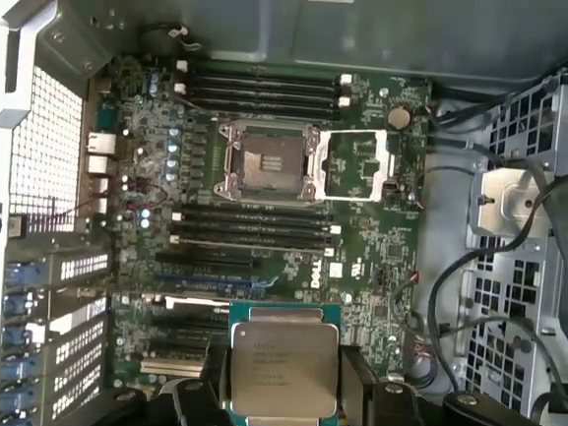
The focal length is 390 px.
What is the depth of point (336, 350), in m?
0.16
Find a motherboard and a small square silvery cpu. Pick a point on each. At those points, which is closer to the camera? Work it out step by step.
Motherboard: pixel (265, 186), depth ≈ 36.0 cm
Small square silvery cpu: pixel (284, 343), depth ≈ 15.7 cm
Compare the depths: 15.7 < 36.0
Answer: small square silvery cpu
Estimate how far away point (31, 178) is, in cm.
25.9
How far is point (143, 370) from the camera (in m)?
0.35
